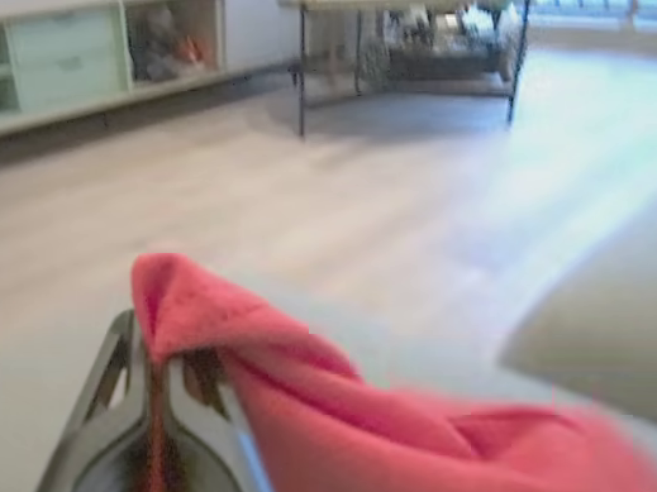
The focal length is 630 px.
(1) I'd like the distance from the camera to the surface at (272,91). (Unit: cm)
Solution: 251.8 cm
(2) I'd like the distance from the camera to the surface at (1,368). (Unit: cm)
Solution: 39.2 cm
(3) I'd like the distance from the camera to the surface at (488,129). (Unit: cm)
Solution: 200.2 cm
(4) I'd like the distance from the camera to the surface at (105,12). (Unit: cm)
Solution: 185.6 cm
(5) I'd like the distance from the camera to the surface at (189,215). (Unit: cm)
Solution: 145.7 cm
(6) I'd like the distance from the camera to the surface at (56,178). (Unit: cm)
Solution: 168.8 cm
